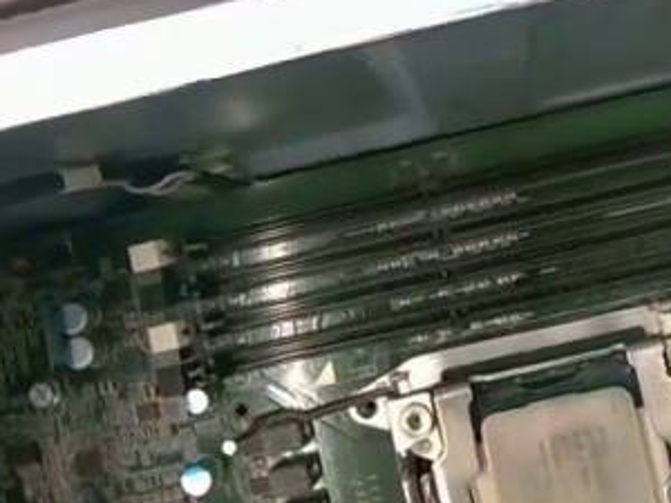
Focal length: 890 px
Prompt: From where this photo was taken, how far away is point (x=401, y=320) (meters)? Just the number.
Response: 0.228

Prompt: Estimate how far from the lens point (x=14, y=65) is. In meters, please. Just the number.
Response: 0.086

Prompt: please estimate depth for point (x=110, y=340)
In meters, please. Just the number.
Response: 0.243

Prompt: Where along the depth axis is point (x=110, y=79), counting from the camera (meters)? Just the number.
Response: 0.085

Prompt: depth of point (x=405, y=425)
In meters, please. Just the number.
Response: 0.224

Prompt: Could you estimate how far point (x=287, y=450) is from the camera (meters)? Just the number.
Response: 0.228

Prompt: Work out how far point (x=273, y=52) is from the camera's viewpoint. In meters, please. Just the number.
Response: 0.082

Prompt: Please determine how far apart point (x=14, y=65) and point (x=287, y=450) are. In meters, please. Just the number.
Response: 0.158

